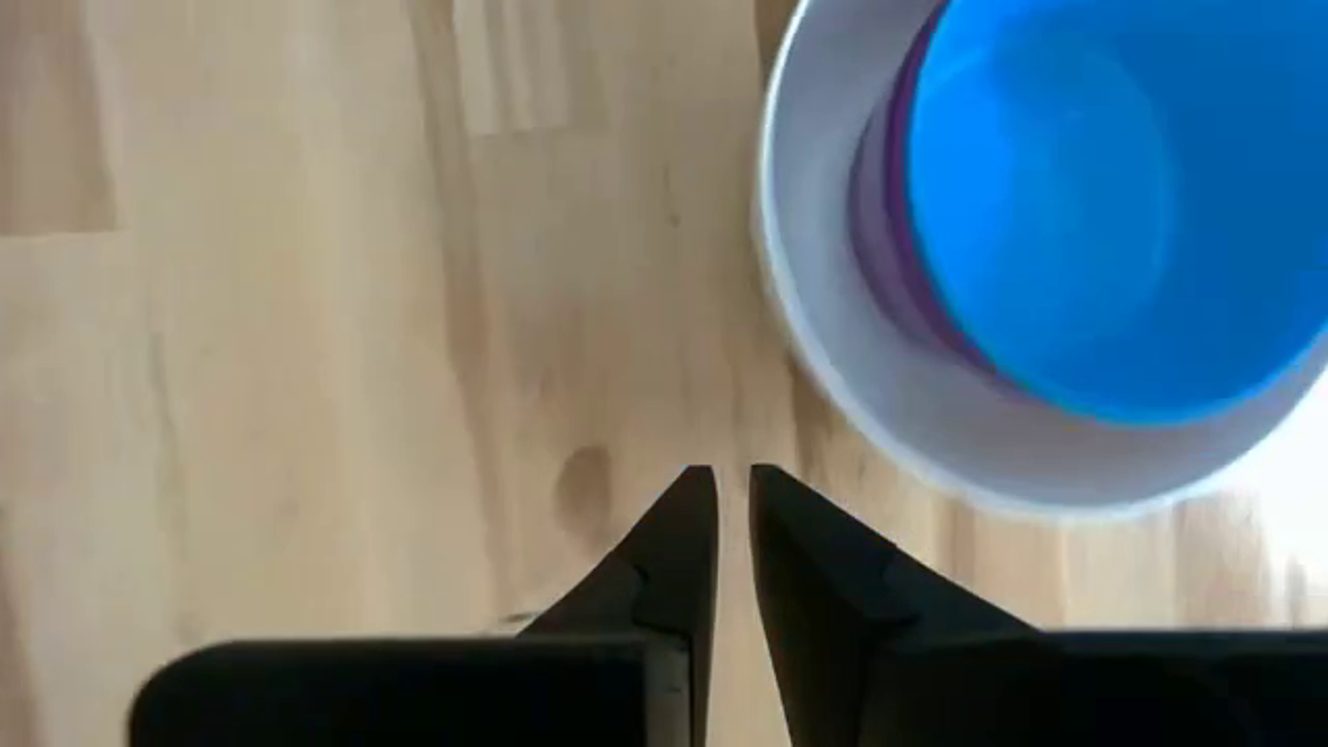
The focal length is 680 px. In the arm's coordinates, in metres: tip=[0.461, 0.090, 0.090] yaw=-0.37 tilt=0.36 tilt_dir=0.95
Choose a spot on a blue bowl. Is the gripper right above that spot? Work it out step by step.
Blue bowl: pixel (1117, 144)
Where the gripper would land: (673, 433)
Gap right in the image ≈ 0.118 m
Gap up in the image ≈ 0.081 m
Image right, in the arm's axes = (cos(yaw), sin(yaw)) = (cos(-0.37), sin(-0.37)) = (0.932, -0.362)
Image up, in the arm's axes = (-sin(yaw), cos(yaw)) = (0.362, 0.932)
Move = gap right × image right + gap up × image up = 0.118 × (0.932, -0.362) + 0.081 × (0.362, 0.932) = (0.139, 0.033) m
Goal = tip + move = (0.461, 0.090) + (0.139, 0.033) = (0.600, 0.123) m
Distance to move = √(0.139² + 0.033²) = 0.143 m
Lined up (within 0.02 m)? 0.143 ≥ 0.02, so no
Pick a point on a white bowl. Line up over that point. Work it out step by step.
White bowl: pixel (1026, 457)
Where the gripper would land: (673, 433)
Gap right in the image ≈ 0.082 m
Gap up in the image ≈ -0.002 m
Image right, in the arm's axes = (cos(yaw), sin(yaw)) = (cos(-0.37), sin(-0.37)) = (0.932, -0.362)
Image up, in the arm's axes = (-sin(yaw), cos(yaw)) = (0.362, 0.932)
Move = gap right × image right + gap up × image up = 0.082 × (0.932, -0.362) + (-0.002) × (0.362, 0.932) = (0.076, -0.032) m
Goal = tip + move = (0.461, 0.090) + (0.076, -0.032) = (0.537, 0.058) m
Distance to move = √(0.076² + (-0.032)²) = 0.082 m
Lined up before the move (within 0.02 m)? 0.082 ≥ 0.02, so no
